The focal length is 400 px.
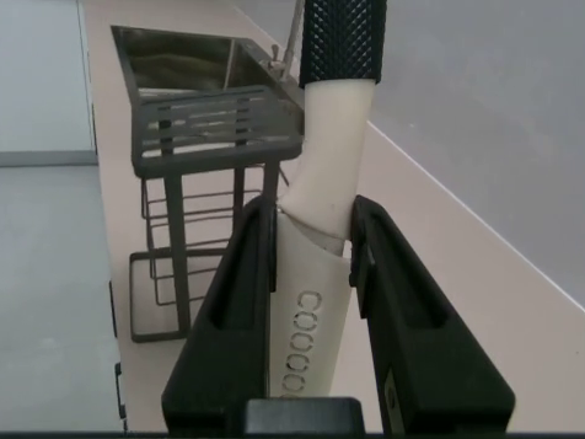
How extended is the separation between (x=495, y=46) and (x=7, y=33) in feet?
5.272

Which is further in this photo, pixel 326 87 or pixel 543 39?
pixel 543 39

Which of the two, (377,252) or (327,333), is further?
(327,333)

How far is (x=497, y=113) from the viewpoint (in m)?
0.661

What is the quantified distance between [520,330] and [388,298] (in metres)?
0.469

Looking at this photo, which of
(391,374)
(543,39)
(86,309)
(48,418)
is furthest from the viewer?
(86,309)

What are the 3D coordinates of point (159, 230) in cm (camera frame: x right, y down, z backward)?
(-16.6, 1.4, -49.8)

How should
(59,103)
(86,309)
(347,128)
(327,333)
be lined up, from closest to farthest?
(347,128) < (327,333) < (86,309) < (59,103)

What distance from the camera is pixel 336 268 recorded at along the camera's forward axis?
116 mm

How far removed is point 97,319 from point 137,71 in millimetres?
746

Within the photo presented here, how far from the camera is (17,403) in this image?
3.334 ft

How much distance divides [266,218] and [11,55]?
71.36 inches

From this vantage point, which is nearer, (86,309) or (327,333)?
(327,333)

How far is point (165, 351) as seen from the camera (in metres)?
0.379

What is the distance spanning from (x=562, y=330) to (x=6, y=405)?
1.228 metres

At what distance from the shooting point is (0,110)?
1562 millimetres

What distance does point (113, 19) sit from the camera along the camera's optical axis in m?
1.073

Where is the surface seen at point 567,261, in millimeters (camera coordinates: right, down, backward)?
(396, 60, -583)

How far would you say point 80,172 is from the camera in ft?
5.805

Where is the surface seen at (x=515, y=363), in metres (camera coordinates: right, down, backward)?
(0.238, 0.154, -0.431)

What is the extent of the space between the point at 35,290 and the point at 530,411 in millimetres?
1391

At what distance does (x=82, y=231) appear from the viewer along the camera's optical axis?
58.95 inches

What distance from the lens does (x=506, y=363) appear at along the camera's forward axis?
42.9 cm
